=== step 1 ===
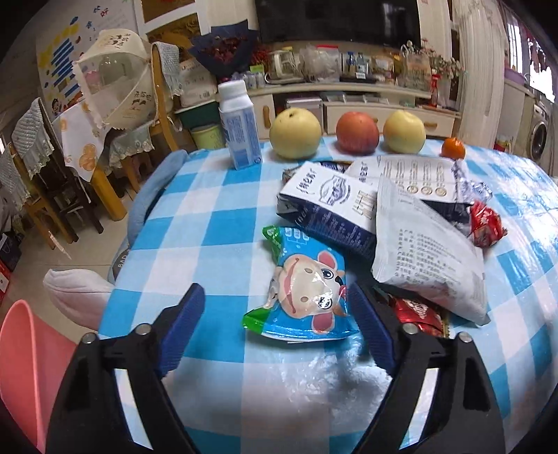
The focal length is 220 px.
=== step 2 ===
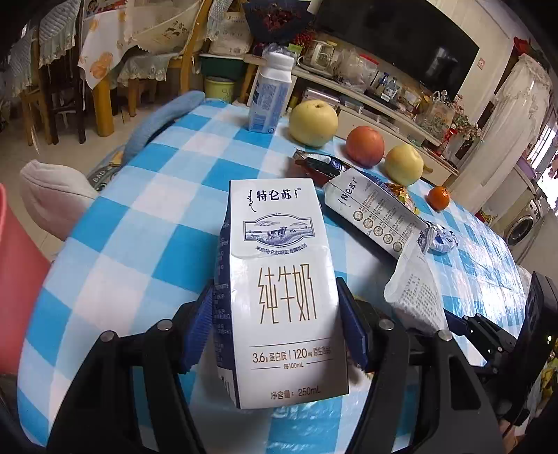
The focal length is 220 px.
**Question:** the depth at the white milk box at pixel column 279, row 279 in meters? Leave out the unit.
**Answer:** 0.098

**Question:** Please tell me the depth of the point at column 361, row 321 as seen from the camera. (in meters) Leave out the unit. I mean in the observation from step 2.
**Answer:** 0.075

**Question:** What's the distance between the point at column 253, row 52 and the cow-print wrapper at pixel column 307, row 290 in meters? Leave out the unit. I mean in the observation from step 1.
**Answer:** 1.473

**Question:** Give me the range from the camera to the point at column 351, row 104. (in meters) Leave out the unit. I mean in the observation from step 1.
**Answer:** 1.096

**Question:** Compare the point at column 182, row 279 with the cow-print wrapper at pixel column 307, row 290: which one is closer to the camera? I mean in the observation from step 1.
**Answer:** cow-print wrapper at pixel column 307, row 290

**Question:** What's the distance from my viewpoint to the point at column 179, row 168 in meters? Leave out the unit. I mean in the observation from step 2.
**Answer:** 0.225

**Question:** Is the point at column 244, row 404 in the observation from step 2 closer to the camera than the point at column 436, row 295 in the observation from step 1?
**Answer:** yep

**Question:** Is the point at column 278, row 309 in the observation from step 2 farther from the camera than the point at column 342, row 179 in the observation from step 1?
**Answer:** nope

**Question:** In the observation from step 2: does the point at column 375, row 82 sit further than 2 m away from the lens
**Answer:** nope

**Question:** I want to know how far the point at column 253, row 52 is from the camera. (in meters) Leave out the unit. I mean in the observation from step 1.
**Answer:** 1.019

